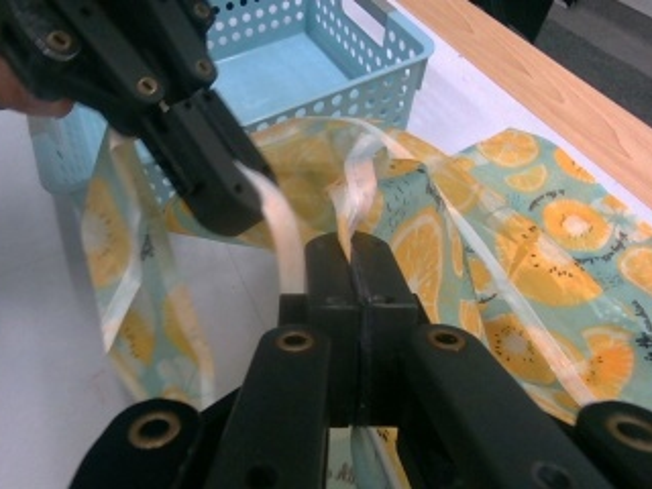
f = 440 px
The image puts pixel (31, 225) at a depth of 35 centimetres.
Pixel (540, 113) appears at a camera distance of 44 centimetres.
The image puts pixel (229, 196) at a depth of 12 centimetres.
Comparing pixel (608, 115) and pixel (141, 23), the more distant object is pixel (608, 115).
Comparing how far pixel (70, 345) and pixel (186, 60) are from the camera, the farther is pixel (70, 345).
Between pixel (70, 345) and pixel (540, 113), the distance is 45 centimetres.
The segment joining pixel (229, 196) and pixel (141, 23) has a length of 6 centimetres.
